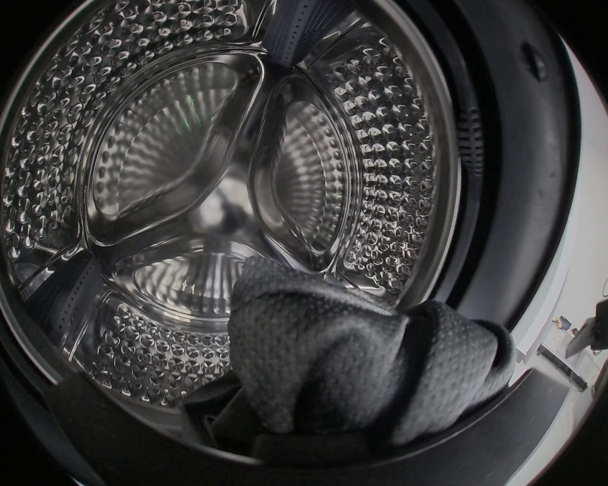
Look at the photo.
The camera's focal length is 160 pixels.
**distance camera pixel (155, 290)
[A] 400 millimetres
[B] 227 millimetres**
[B]

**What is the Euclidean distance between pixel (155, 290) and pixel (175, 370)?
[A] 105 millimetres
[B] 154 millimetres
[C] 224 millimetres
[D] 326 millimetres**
[B]

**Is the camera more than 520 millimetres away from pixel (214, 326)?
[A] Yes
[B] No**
[B]

